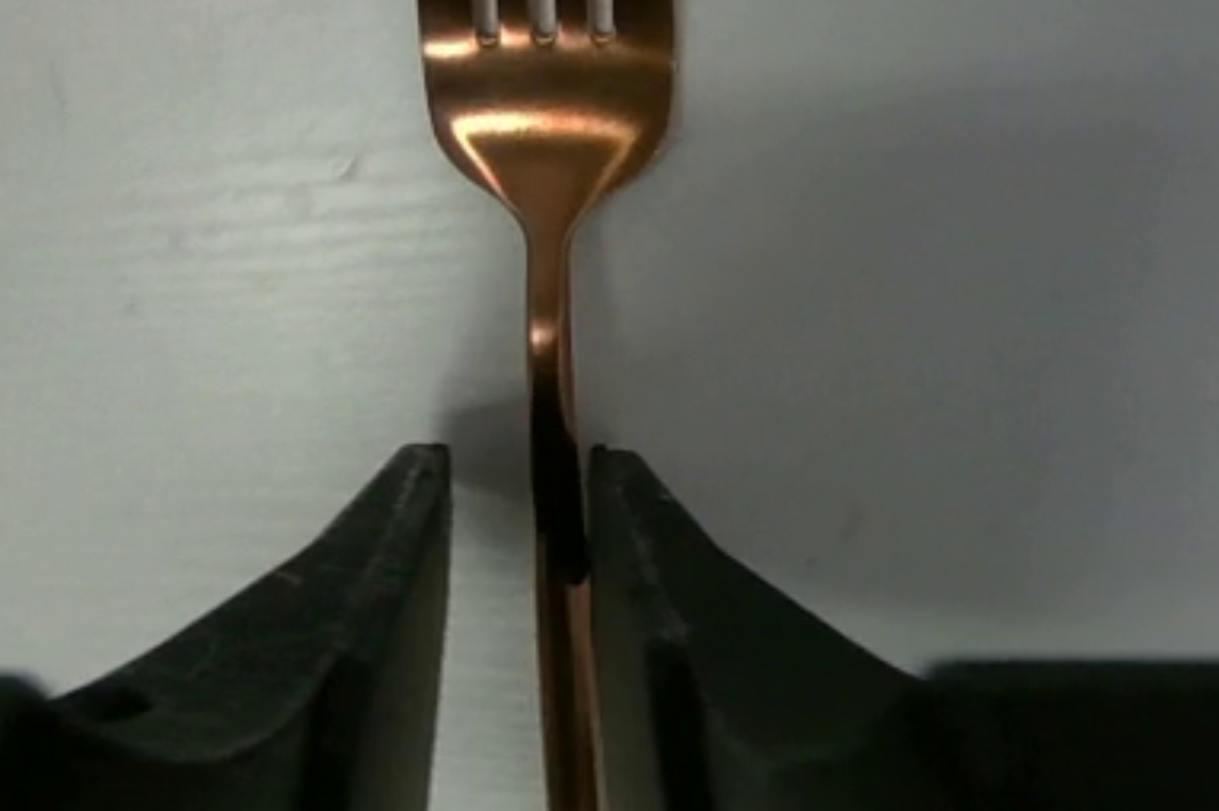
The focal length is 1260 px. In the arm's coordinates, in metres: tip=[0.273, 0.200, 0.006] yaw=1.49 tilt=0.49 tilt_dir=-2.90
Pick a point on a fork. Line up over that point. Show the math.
Fork: pixel (550, 97)
Going straight down, the gripper lands at: (515, 474)
Gap right in the image ≈ 0.004 m
Gap up in the image ≈ 0.045 m
Image right, in the arm's axes = (cos(yaw), sin(yaw)) = (cos(1.49), sin(1.49)) = (0.081, 0.997)
Image up, in the arm's axes = (-sin(yaw), cos(yaw)) = (-0.997, 0.081)
Move = gap right * image right + gap up * image up = 0.004 * (0.081, 0.997) + 0.045 * (-0.997, 0.081) = (-0.045, 0.008) m
Target = tip + move = (0.273, 0.200) + (-0.045, 0.008) = (0.228, 0.208) m
Distance to move = sqrt((-0.045)^2 + 0.008^2) = 0.046 m
Already lined up (within 0.02 m)? 0.046 >= 0.02, so no
